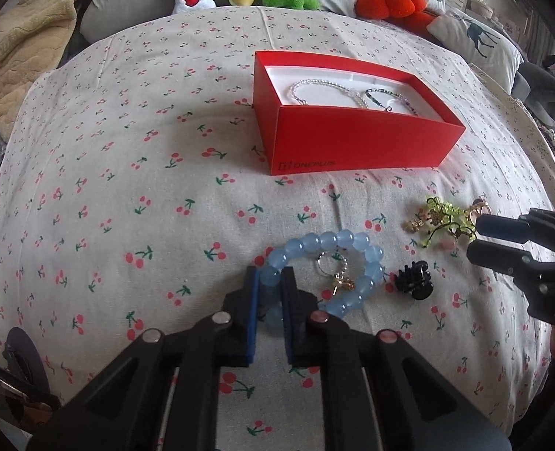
<question>Do you think point 111,165 or point 312,29 is closer to the camera? Format: JSON</question>
<answer>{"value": "point 111,165"}</answer>
<question>Point 168,51 and point 387,96: which one is nearer to the camera? Format: JSON</question>
<answer>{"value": "point 387,96"}</answer>
<question>camera distance: point 380,291 less than point 436,152? Format: JSON</question>
<answer>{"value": true}</answer>
